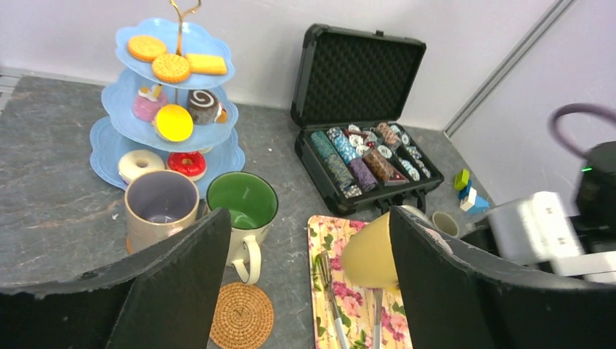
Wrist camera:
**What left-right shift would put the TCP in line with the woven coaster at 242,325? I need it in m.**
0.096 metres left.

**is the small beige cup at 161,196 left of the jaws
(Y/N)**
Y.

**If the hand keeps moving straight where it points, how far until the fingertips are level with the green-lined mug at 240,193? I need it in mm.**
213 millimetres.

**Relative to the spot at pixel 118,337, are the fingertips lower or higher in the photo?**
Higher.

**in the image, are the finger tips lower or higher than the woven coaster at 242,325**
Higher.

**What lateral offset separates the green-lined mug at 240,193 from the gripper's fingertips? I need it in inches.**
4.3 inches left.

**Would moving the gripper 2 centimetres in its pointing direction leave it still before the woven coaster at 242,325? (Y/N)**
Y.

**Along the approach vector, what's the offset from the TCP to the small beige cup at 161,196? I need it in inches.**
7.0 inches.

